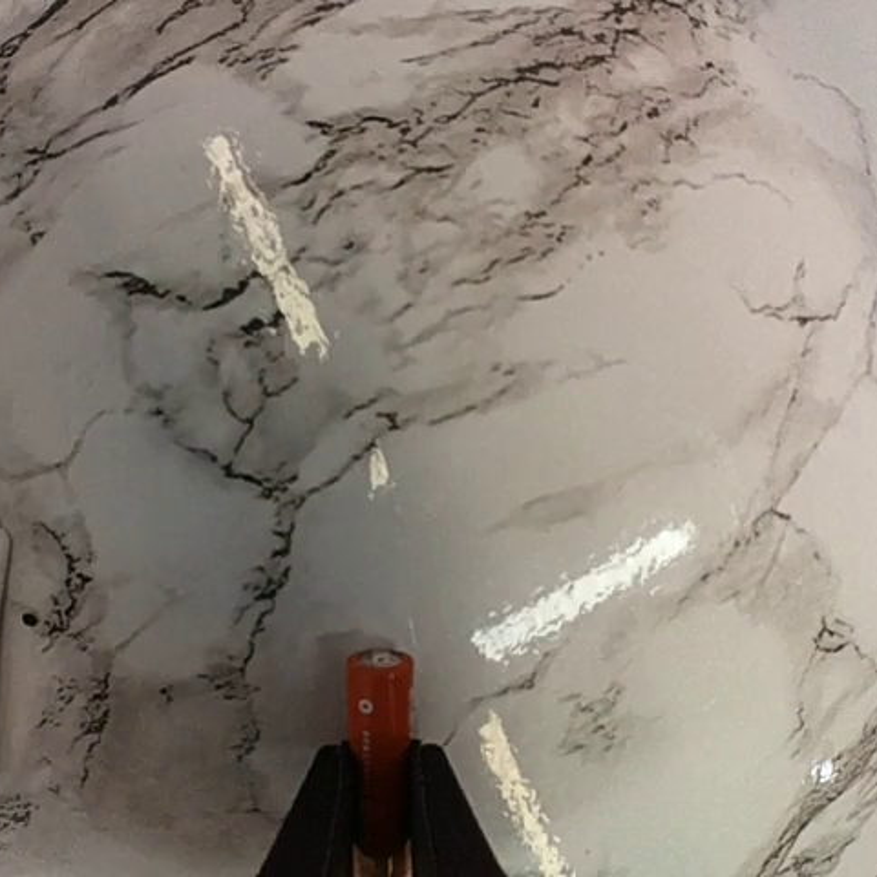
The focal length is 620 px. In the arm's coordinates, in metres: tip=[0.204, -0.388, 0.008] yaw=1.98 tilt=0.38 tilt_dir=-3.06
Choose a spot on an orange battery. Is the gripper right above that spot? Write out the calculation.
Orange battery: at (382, 671)
Going straight down, the gripper lands at: (381, 772)
Gap right in the image: about 0.000 m
Gap up in the image: about 0.021 m
Image right, in the arm's axes = (cos(yaw), sin(yaw)) = (cos(1.98), sin(1.98)) = (-0.398, 0.917)
Image up, in the arm's axes = (-sin(yaw), cos(yaw)) = (-0.917, -0.398)
Move = gap right * image right + gap up * image up = 0.000 * (-0.398, 0.917) + 0.021 * (-0.917, -0.398) = (-0.019, -0.008) m
Target = tip + move = (0.204, -0.388) + (-0.019, -0.008) = (0.185, -0.396) m
Length of the move = sqrt((-0.019)^2 + (-0.008)^2) = 0.021 m
Lined up (within 0.02 m)? 0.021 >= 0.02, so no
